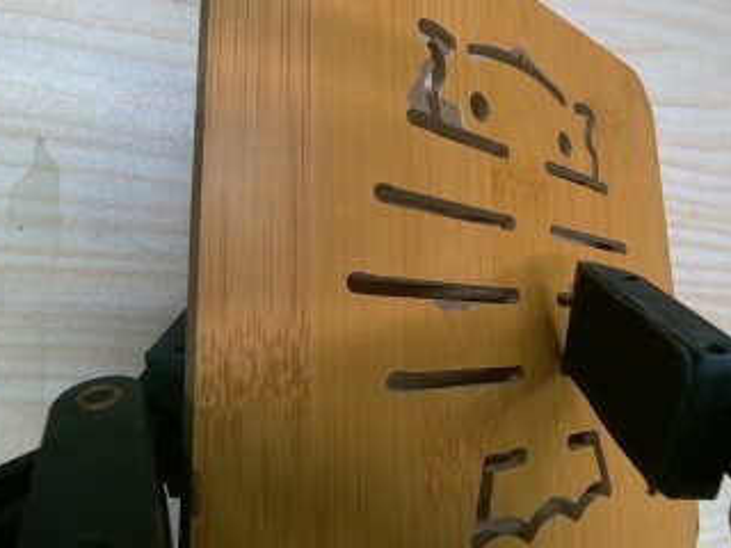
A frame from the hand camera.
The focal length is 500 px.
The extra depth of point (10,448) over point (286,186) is 3 cm.
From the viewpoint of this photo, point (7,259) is 10 cm away.
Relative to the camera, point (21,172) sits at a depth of 11 cm.
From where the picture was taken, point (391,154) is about 8 cm away.
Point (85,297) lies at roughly 11 cm from the camera.
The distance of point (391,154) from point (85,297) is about 7 cm.
